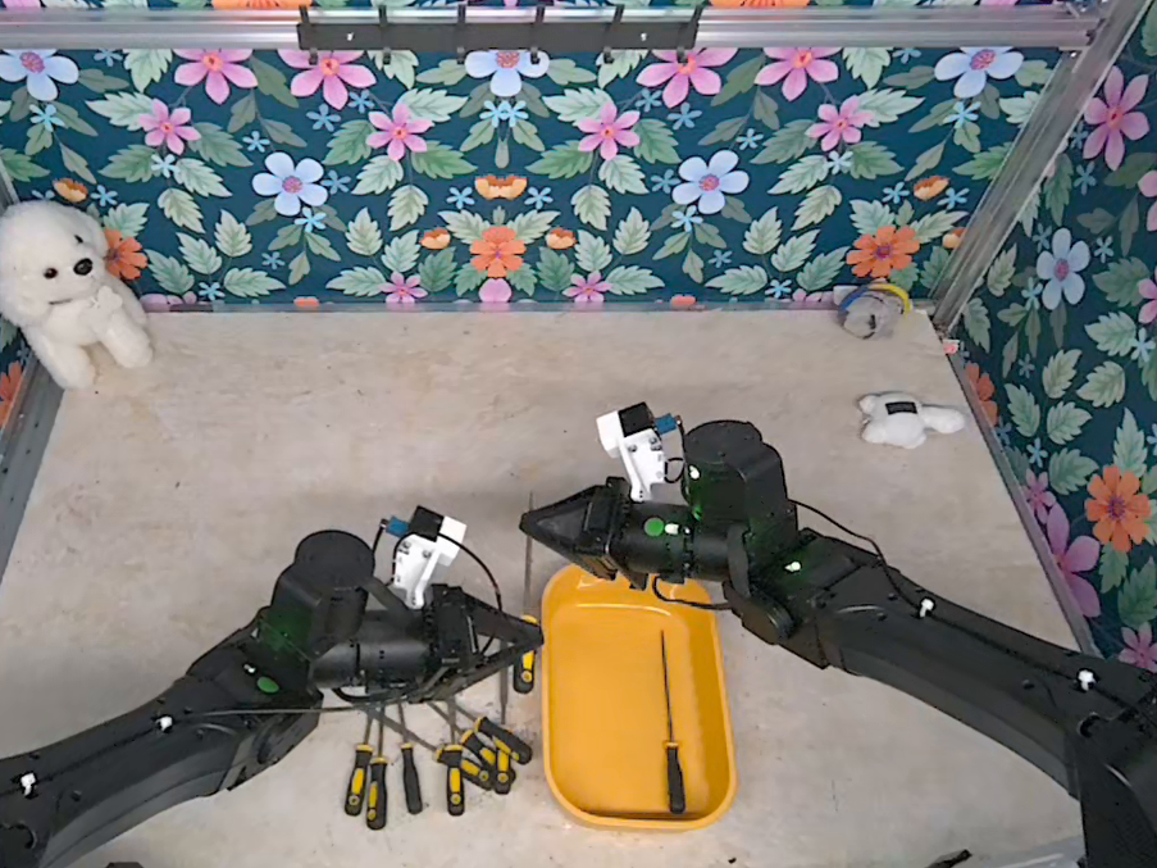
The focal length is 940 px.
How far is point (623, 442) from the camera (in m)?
0.79
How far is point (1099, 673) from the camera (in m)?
0.49
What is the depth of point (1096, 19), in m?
0.93
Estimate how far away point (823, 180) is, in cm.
112.0
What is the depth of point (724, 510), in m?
0.67
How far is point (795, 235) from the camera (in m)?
1.18
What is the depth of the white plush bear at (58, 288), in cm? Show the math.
Real span ≈ 22.7 cm
Edge pixels: (19, 202), (98, 373)
Span in the image = sqrt((98 - 19)^2 + (373 - 202)^2) = 188 px
Depth = focal length * real span / span in the image = 940 * 22.7 / 188 = 113.5 cm
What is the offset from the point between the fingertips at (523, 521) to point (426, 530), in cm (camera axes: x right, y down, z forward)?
-8.3, 0.1, -4.6
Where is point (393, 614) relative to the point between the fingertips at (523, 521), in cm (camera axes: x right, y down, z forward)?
-10.3, 4.5, -15.3
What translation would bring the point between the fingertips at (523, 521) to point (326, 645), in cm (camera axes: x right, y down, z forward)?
-15.0, 6.5, -16.0
